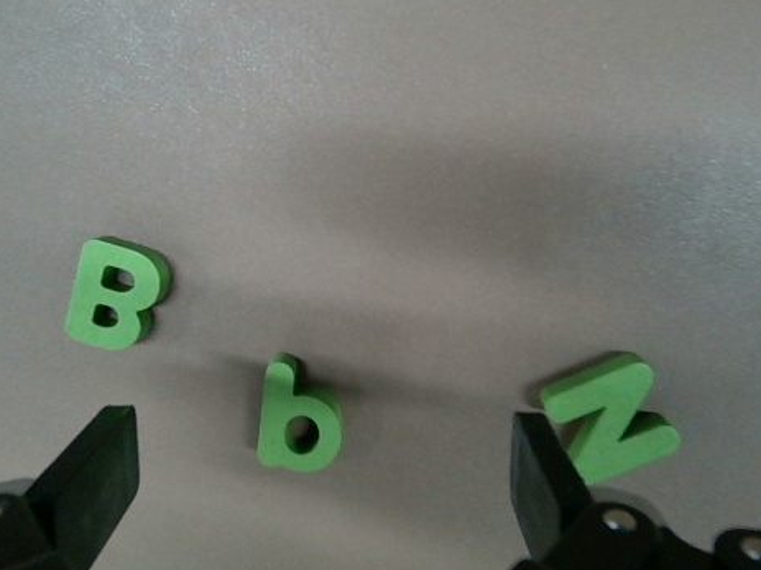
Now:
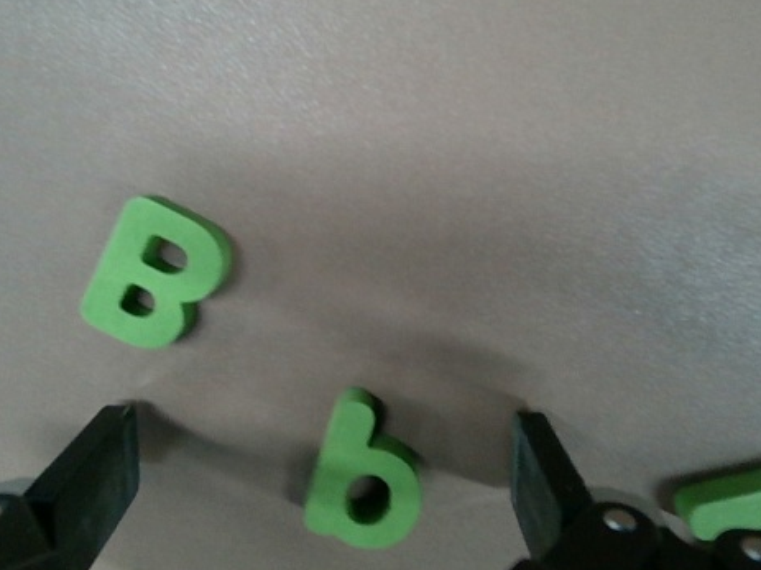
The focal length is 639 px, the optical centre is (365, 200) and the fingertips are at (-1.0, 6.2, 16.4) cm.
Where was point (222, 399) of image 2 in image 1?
[183, 378]
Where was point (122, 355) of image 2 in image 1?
[102, 358]
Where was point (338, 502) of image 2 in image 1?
[280, 440]
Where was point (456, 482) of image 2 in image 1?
[369, 410]
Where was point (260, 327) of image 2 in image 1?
[201, 319]
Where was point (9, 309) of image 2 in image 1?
[16, 338]
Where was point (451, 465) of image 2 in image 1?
[363, 398]
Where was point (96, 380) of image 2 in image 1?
[88, 380]
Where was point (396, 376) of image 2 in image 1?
[309, 338]
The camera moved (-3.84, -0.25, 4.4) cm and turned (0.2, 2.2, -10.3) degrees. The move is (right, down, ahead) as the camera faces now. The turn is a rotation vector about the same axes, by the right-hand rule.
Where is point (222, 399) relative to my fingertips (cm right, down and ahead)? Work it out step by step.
In image 1: (183, 378)
Lens distortion: small
Without the rotation = (183, 378) rotated by (-0.2, -2.2, 10.3) degrees = (126, 345)
Parallax in x = 126 - 222 = -96 px
Pixels from centre = 126 - 365 = -239 px
Depth = (focal length * move right - pixels from centre * move ahead) / parallax = (639 * (-3.84) - (-239) * 4.4) / (-96) = (-2453.76 - (-1051.6)) / (-96) = -1402.16 / (-96) = 14.6 cm
Right of the camera = (x - centre x) * depth / focal length = (222 - 365) * 14.6 / 639 = -3.3 cm
Down from the camera = (y - centre y) * depth / focal length = (399 - 200) * 14.6 / 639 = 4.5 cm
From the fingertips = (right, down, depth) - fingertips = (-3.3, 4.5, 14.6) - (-1.0, 6.2, 16.4) = (-2.3, -1.7, -1.8) cm
Is that point where the fingertips would close? no
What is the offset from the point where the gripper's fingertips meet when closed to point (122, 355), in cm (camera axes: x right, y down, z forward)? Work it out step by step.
In image 1: (102, 358)
Lens distortion: small
Without the rotation = (102, 358) rotated by (-0.2, -2.2, 10.3) degrees = (48, 310)
Parallax in x = 48 - 122 = -74 px
Pixels from centre = 48 - 365 = -317 px
Depth = (focal length * move right - pixels from centre * move ahead) / parallax = (639 * (-3.84) - (-317) * 4.4) / (-74) = (-2453.76 - (-1394.8)) / (-74) = -1058.96 / (-74) = 14.3 cm
Right of the camera = (x - centre x) * depth / focal length = (122 - 365) * 14.3 / 639 = -5.4 cm
Down from the camera = (y - centre y) * depth / focal length = (355 - 200) * 14.3 / 639 = 3.5 cm
From the fingertips = (right, down, depth) - fingertips = (-5.4, 3.5, 14.3) - (-1.0, 6.2, 16.4) = (-4.4, -2.7, -2.1) cm
Is that point where the fingertips would close? no
